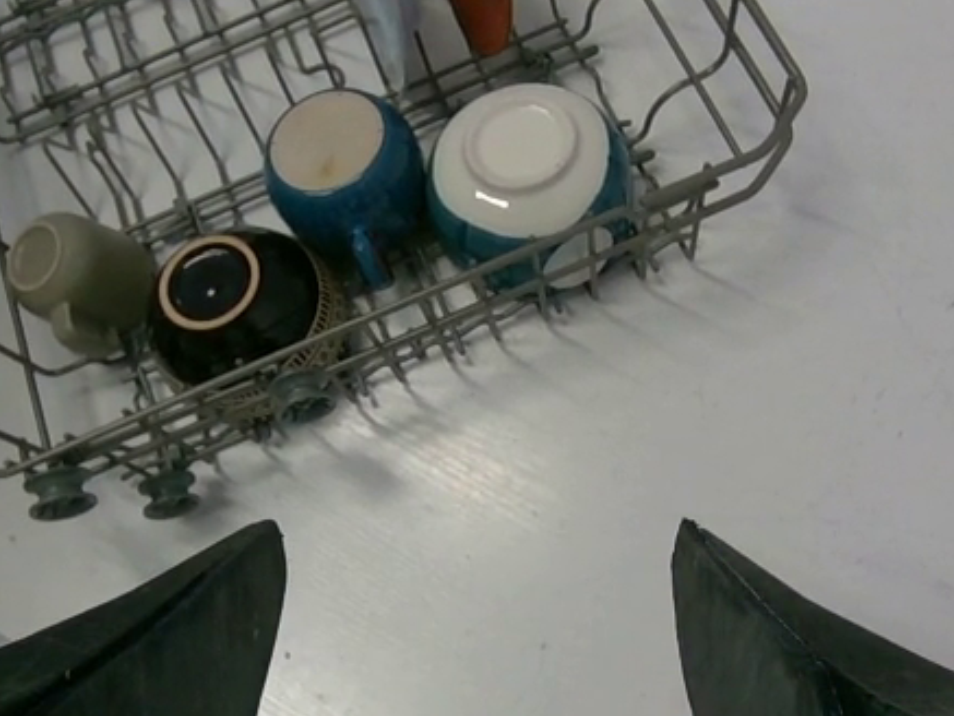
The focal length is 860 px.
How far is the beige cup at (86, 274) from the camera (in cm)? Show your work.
Real size ≈ 6.6 cm
Opposite edges: (43, 320), (125, 235)
Size in pixels = sqrt((125 - 43)^2 + (320 - 235)^2) = 118 px
Depth = focal length * real size / size in pixels = 860 * 6.6 / 118 = 48.1 cm
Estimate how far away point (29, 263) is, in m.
0.463
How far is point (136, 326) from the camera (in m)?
0.502
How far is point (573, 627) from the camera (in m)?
0.432
